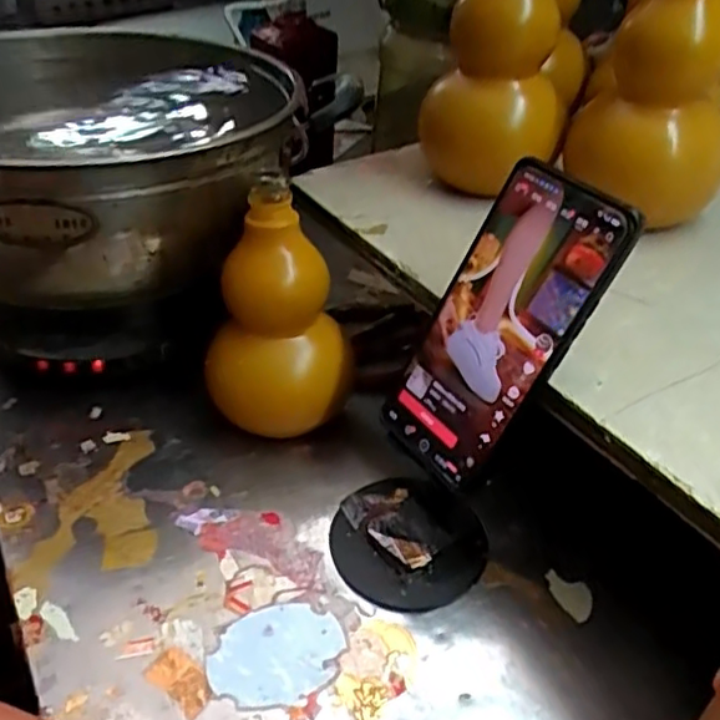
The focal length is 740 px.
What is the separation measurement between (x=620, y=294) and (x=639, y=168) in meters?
0.098

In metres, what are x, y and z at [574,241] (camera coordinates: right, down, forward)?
(0.101, -0.056, 0.348)

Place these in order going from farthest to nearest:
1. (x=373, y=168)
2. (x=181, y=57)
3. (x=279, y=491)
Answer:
(x=181, y=57), (x=373, y=168), (x=279, y=491)

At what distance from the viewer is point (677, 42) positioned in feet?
1.395

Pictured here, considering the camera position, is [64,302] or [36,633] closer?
[36,633]

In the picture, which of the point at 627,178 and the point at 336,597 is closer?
the point at 336,597

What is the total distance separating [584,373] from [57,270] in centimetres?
31.4

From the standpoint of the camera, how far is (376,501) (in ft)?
1.517

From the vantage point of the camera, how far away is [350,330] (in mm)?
611

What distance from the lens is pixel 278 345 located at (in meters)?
0.477

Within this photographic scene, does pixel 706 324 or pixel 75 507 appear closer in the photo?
pixel 706 324

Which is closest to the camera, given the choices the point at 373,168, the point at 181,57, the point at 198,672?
the point at 198,672

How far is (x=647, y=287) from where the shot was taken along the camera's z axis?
43.8cm

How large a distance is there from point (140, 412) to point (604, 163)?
0.361 m

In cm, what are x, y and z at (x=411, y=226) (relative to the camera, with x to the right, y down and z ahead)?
(3.5, -9.1, 50.2)

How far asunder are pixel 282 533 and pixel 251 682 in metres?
0.092

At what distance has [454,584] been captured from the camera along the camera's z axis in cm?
41.9

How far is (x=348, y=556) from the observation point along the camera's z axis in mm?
433

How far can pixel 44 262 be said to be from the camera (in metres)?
0.442

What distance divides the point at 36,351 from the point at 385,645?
0.972 ft

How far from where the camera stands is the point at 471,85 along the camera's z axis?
50.0 cm

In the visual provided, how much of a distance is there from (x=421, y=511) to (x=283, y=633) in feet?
0.360

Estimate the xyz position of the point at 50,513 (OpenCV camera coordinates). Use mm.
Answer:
(-191, 95, 455)
